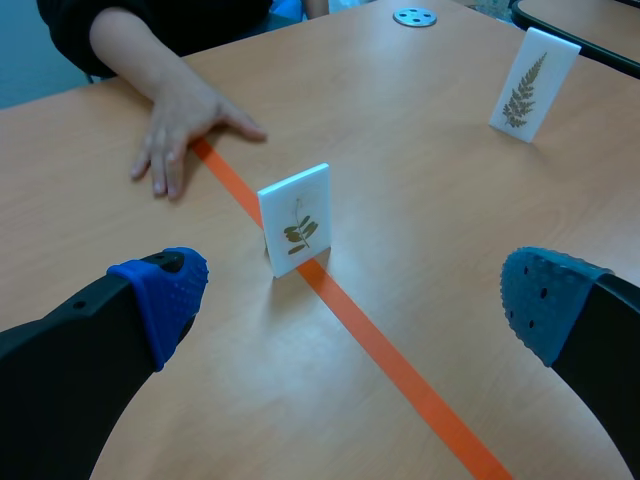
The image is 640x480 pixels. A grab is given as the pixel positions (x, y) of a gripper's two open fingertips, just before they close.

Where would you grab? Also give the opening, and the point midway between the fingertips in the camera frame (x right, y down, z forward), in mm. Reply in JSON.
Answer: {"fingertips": [[252, 230], [338, 192]], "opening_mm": 78, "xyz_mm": [-20, -29, 307]}

